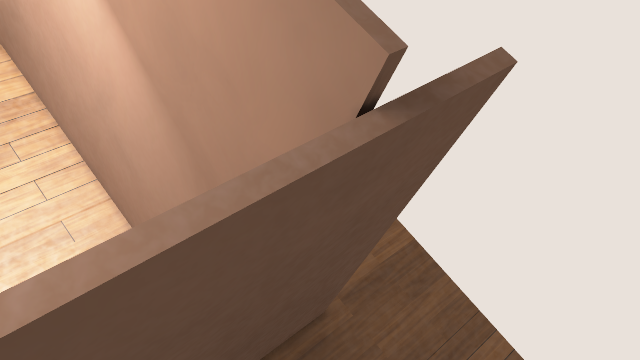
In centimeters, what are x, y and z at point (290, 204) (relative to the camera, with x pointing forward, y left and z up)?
(114.4, 5.9, -4.9)

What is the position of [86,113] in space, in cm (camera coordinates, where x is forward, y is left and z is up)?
(257.0, 105.3, 30.0)

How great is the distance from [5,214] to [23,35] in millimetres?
882

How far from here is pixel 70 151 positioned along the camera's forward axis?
2.902 metres

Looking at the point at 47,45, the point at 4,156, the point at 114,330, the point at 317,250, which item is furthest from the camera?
the point at 4,156

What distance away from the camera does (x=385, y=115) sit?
1.229 meters

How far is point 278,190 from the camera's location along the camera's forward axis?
1034mm

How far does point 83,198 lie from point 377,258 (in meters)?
1.533

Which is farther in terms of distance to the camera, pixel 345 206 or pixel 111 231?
pixel 111 231

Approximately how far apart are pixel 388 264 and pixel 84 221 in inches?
61.40

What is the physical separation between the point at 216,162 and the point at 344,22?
813mm

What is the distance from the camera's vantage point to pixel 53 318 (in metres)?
0.817

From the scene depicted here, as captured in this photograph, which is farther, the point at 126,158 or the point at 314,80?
the point at 126,158

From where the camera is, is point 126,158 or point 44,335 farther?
point 126,158

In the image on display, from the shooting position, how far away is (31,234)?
2.595 metres

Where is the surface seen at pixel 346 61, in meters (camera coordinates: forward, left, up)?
(1.204, -0.056, 0.250)

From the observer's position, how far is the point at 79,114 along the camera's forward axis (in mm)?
2648

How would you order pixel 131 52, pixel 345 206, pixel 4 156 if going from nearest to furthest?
1. pixel 345 206
2. pixel 131 52
3. pixel 4 156

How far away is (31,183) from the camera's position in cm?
273.8

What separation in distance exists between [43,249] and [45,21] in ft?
3.307

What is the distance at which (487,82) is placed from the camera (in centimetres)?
145.7

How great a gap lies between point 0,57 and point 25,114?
1.396 ft

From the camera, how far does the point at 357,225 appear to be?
1743 mm
